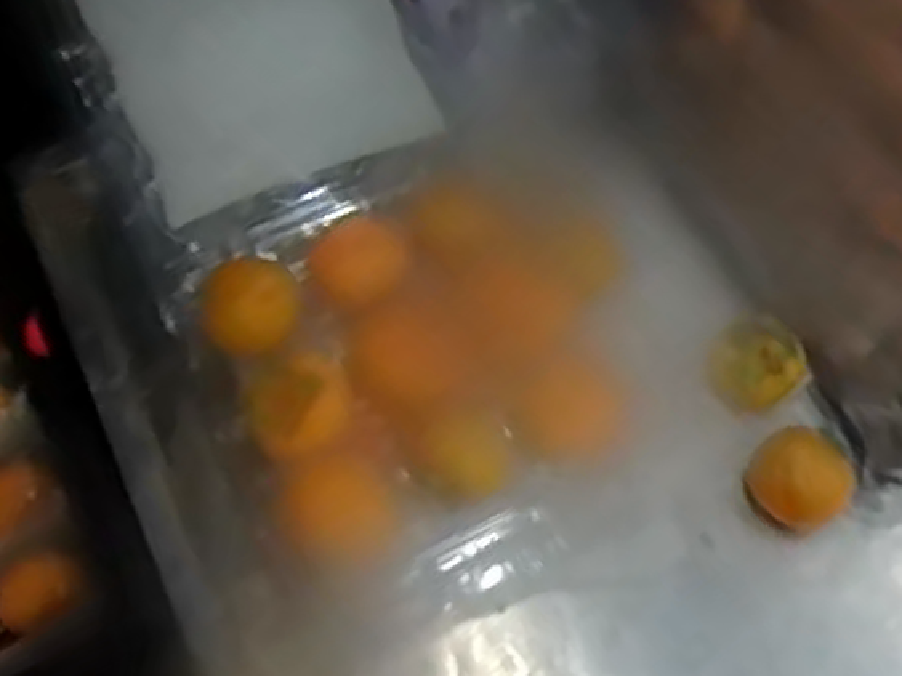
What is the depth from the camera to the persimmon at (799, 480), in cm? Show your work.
Edges: (767, 437), (833, 519)
Actual size parallel to the image plane ≈ 5.8 cm
Size in pixels = √((833 − 767)² + (519 − 437)²) = 105 px
Focal length ≈ 1190 px
Depth = focal length × actual size / size in pixels = 1190 × 5.8 / 105 = 65.7 cm
